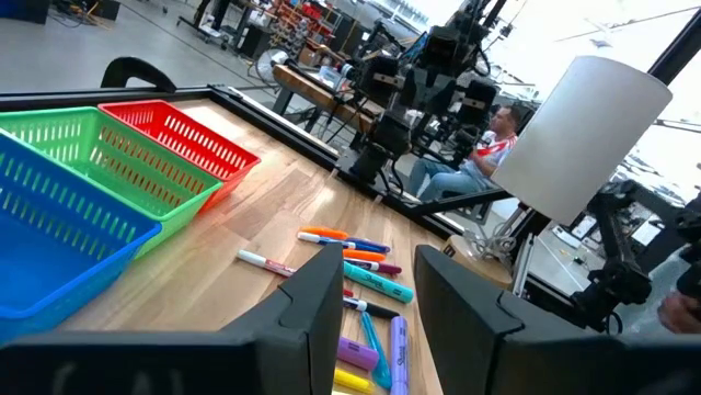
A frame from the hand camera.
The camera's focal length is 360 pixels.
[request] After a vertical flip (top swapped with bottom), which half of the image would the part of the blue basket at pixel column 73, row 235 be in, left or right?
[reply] left
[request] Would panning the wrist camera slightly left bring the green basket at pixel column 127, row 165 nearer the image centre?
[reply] yes
